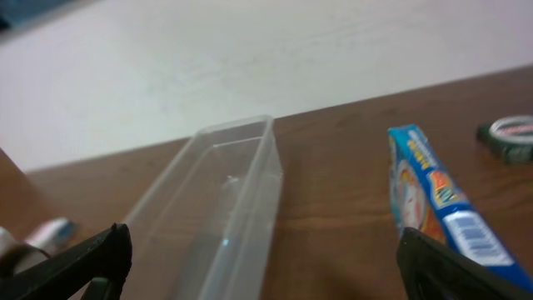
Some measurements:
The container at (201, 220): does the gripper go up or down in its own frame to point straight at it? Down.
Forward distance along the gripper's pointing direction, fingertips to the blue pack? Roughly 74 mm.
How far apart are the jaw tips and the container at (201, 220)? Roughly 312 mm.
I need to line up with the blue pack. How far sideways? Right 111 mm.
